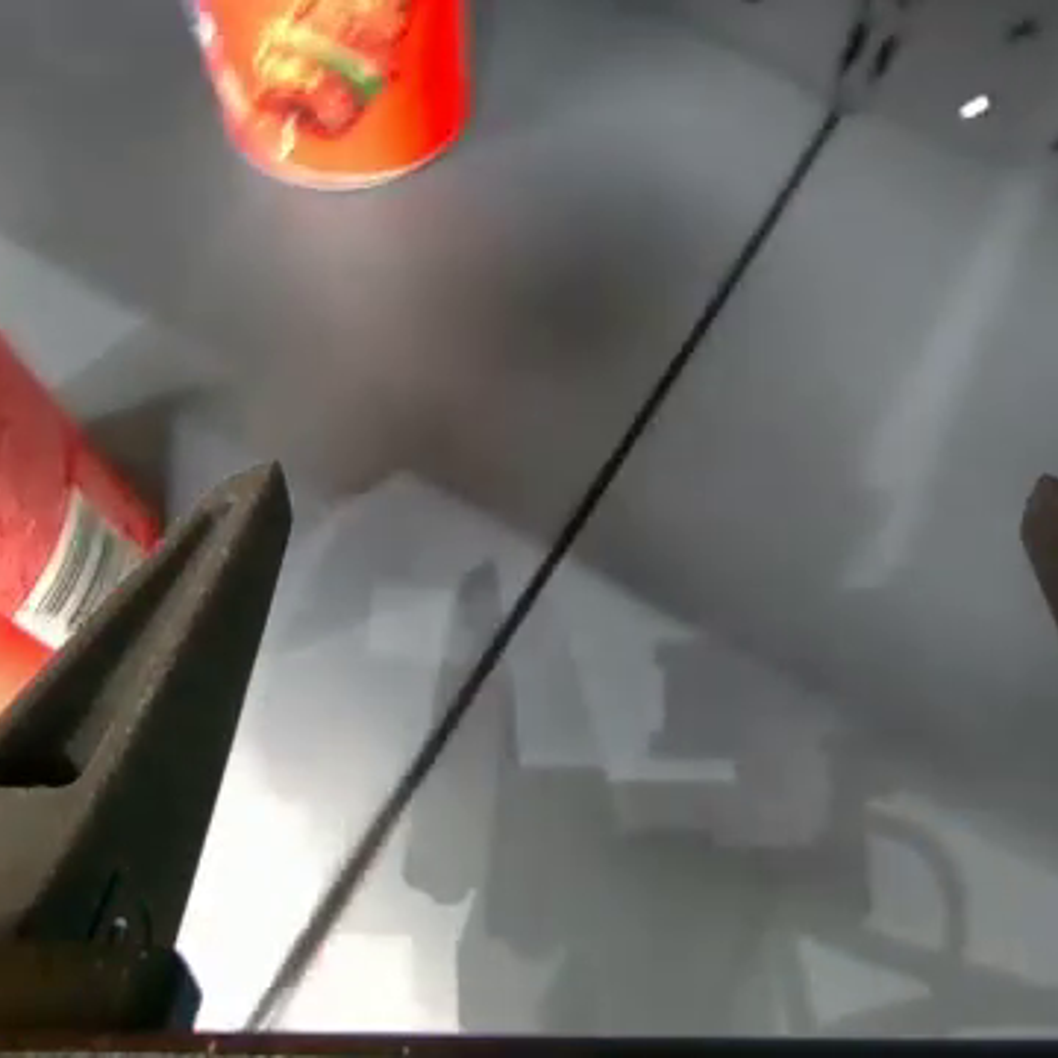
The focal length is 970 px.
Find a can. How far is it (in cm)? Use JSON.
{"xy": [336, 72], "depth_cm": 23.7}
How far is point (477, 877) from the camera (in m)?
0.199
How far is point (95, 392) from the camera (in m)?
0.244
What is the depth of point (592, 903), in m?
0.198
